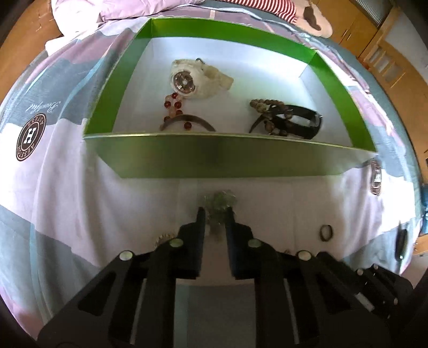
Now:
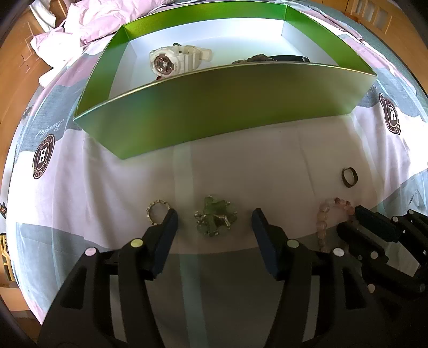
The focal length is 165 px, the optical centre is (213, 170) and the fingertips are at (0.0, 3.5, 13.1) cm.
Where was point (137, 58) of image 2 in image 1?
[153, 59]
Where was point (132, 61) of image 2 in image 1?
[147, 61]
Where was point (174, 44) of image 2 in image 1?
[197, 59]
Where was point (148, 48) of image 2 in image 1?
[168, 51]
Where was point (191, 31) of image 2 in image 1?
[216, 48]
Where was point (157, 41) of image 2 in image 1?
[179, 47]
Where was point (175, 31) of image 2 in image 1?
[201, 43]
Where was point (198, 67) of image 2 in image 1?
[215, 95]
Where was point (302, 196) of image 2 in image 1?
[284, 246]
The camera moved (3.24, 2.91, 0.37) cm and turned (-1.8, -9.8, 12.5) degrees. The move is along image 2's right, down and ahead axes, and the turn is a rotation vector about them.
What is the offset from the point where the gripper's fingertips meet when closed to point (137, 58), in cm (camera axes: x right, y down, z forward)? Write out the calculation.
Same point in image 1: (153, 59)
Lens distortion: too large to triangulate
Depth ≈ 20.3 cm
Right of the camera ≈ -12.6 cm
Down from the camera ≈ -18.3 cm
From the fingertips = (right, down, depth) - fingertips = (-12.6, -18.3, 20.3) - (0.0, 3.5, 13.1) = (-12.6, -21.8, 7.2) cm
Between the fingers? no
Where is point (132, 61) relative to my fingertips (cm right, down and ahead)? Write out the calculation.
Same point in image 1: (147, 61)
Lens distortion: too large to triangulate
Depth ≈ 18.6 cm
Right of the camera ≈ -12.4 cm
Down from the camera ≈ -16.4 cm
From the fingertips = (right, down, depth) - fingertips = (-12.4, -16.4, 18.6) - (0.0, 3.5, 13.1) = (-12.4, -19.9, 5.5) cm
Between the fingers? no
